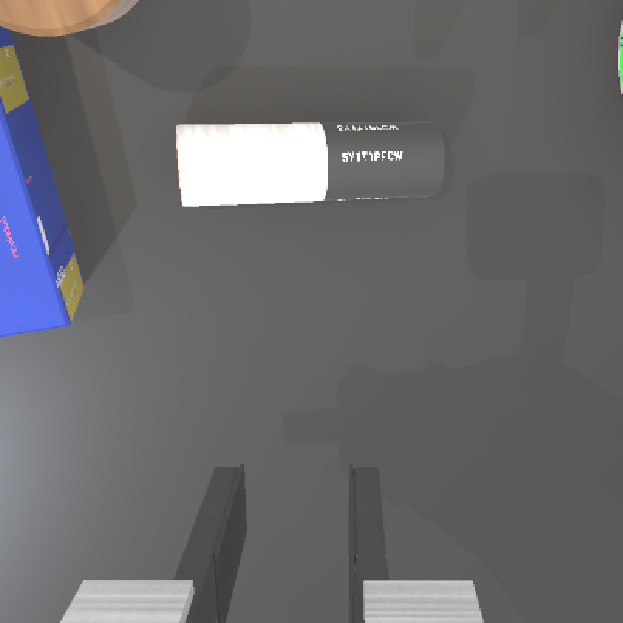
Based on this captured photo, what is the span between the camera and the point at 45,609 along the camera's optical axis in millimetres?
238

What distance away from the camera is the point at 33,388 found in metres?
0.197

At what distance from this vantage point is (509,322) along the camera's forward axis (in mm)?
217

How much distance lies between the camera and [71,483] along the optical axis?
21.5 centimetres

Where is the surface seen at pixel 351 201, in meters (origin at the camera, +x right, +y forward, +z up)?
(0.012, 0.188, 0.033)

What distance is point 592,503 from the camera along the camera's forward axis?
267 millimetres

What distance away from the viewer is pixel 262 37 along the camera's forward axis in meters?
0.163

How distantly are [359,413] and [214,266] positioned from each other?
7.6 centimetres

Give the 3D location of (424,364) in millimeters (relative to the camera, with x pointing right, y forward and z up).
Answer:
(40, 219, -18)

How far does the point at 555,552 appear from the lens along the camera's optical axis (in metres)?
0.277

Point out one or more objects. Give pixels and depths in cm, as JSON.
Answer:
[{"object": "battery", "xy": [308, 161], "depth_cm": 15.9}]

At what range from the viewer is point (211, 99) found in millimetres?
168
